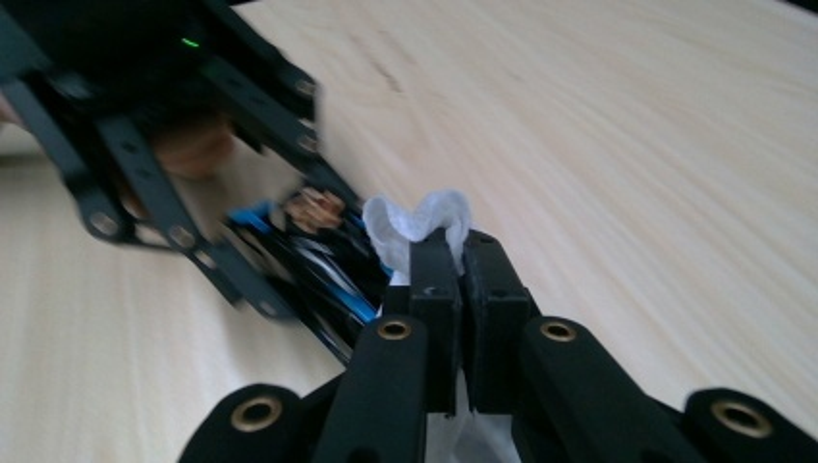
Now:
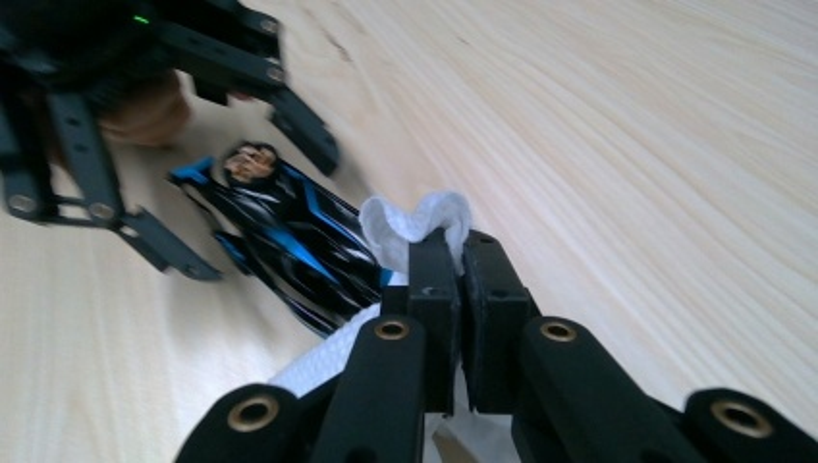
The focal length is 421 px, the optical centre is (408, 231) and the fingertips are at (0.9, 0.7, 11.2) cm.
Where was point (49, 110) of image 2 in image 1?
[100, 136]
